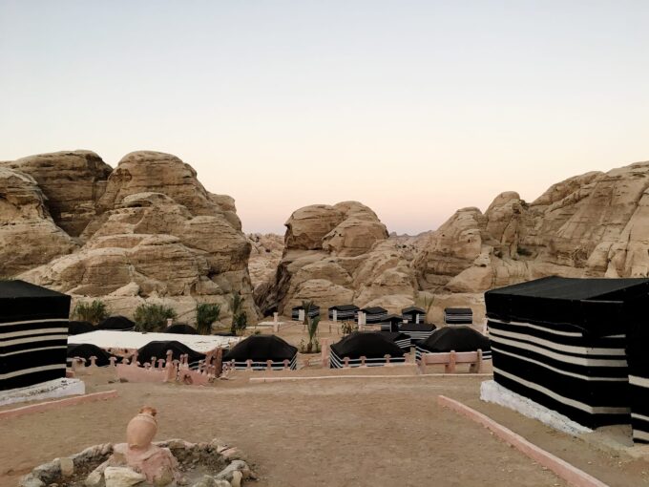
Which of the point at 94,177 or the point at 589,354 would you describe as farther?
the point at 94,177

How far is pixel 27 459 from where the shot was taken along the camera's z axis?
25.2ft

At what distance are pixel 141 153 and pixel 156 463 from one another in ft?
187

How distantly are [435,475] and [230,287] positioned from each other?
4871 cm

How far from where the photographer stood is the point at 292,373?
2166cm

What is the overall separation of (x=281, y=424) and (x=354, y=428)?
5.27 ft

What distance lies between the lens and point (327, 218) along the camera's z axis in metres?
71.7

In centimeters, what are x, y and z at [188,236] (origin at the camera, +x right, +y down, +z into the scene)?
(-1541, -81, 5306)

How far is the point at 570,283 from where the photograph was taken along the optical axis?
10.9m

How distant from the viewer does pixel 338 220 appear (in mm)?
72125

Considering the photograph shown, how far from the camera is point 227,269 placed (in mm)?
55156

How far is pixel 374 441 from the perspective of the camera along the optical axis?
29.2 feet

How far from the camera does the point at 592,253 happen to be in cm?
5422

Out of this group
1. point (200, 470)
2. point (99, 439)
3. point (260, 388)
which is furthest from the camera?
point (260, 388)

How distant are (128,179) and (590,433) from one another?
190 ft

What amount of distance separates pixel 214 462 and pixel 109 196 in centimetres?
5792

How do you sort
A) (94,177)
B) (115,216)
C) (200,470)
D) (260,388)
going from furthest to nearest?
(94,177) > (115,216) > (260,388) > (200,470)

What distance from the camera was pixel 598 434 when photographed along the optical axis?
7.89m

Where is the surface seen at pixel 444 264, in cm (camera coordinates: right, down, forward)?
(1546, 265, 6044)

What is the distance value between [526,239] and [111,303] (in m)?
51.3

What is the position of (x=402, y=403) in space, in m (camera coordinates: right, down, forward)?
(1.99, 4.08, 11.95)

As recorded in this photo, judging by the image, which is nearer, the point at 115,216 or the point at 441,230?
the point at 115,216

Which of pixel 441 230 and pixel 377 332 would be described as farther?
pixel 441 230
